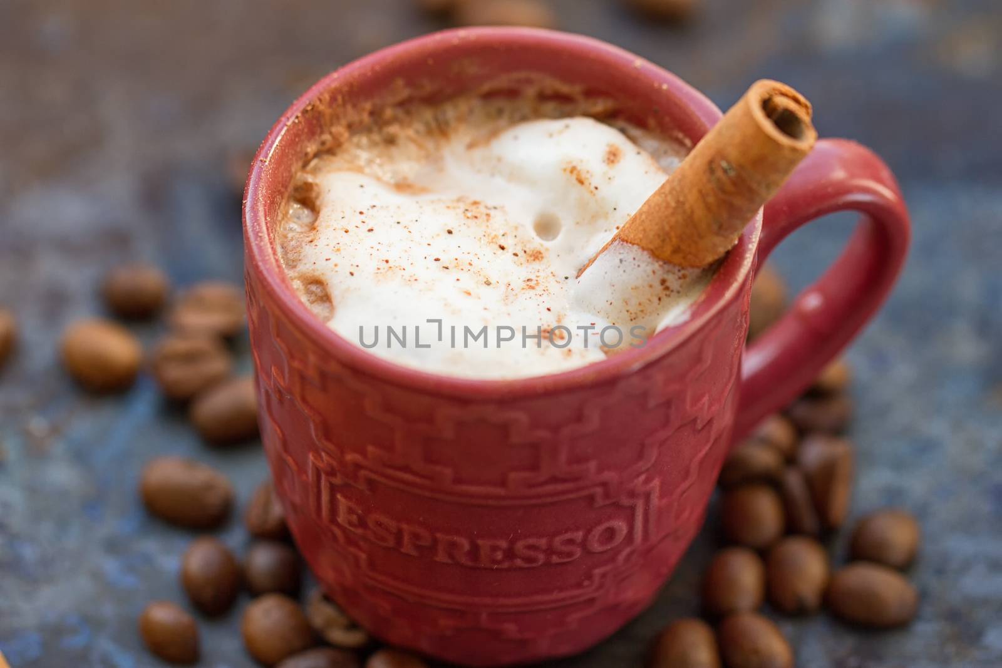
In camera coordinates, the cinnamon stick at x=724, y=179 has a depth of 21 cm.
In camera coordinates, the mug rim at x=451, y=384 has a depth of 20 cm.
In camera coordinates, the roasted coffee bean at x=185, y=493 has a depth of 27 cm.
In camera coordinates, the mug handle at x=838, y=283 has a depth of 25 cm.
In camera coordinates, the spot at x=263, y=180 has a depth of 22 cm.
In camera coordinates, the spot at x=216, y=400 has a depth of 28 cm.
